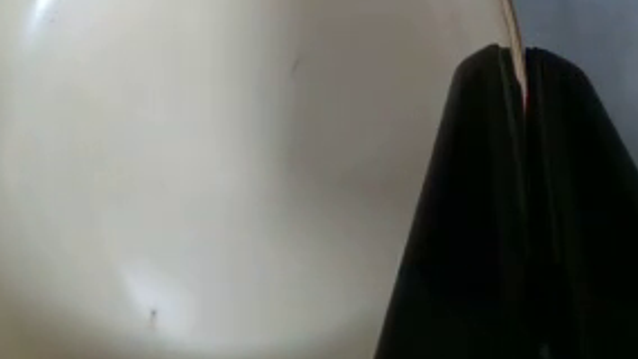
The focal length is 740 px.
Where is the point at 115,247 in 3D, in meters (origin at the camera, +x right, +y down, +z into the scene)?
(-0.047, 0.016, 0.192)

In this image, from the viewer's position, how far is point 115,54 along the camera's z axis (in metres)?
0.188

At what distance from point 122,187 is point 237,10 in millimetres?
52

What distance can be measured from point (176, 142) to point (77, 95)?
2.8cm

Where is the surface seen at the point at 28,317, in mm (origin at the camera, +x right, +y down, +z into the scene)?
(-65, 31, 191)

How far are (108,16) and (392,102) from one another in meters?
0.075

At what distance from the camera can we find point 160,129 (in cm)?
18.6

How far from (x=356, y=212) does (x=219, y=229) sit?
0.035 m

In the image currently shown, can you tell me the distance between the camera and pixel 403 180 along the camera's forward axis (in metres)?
0.162

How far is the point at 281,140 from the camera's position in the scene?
17.5cm

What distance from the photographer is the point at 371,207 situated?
0.167 m

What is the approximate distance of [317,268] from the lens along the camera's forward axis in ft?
0.575

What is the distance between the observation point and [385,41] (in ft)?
0.523

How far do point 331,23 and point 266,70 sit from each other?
2.0 centimetres

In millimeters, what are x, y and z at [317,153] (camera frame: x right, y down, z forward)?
(0, -6, 172)

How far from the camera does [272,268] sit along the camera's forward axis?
180 mm

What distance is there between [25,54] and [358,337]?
10.5 cm

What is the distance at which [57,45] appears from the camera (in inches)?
7.56
